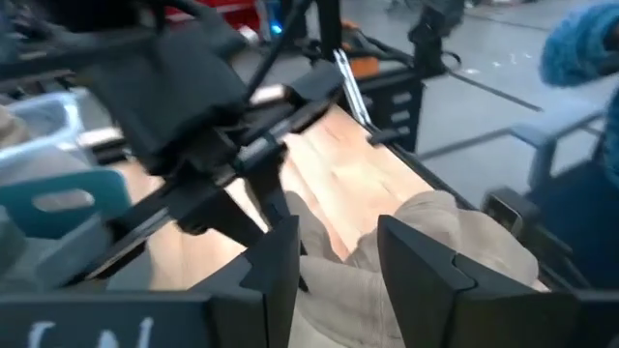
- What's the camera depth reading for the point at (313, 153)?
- It's 529mm away.
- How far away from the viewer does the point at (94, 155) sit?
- It's roughly 586mm from the lens.
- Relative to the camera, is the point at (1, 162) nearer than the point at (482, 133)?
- Yep
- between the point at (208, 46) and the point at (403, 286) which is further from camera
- That would be the point at (208, 46).
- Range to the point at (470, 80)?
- It's 2594mm away.
